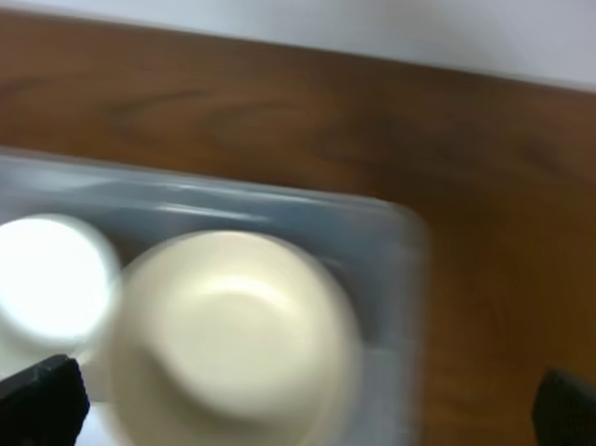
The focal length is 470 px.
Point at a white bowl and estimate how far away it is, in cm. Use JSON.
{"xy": [229, 354], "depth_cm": 37.2}
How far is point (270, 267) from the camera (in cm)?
33.9
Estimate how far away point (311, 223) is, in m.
0.330
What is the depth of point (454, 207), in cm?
45.5
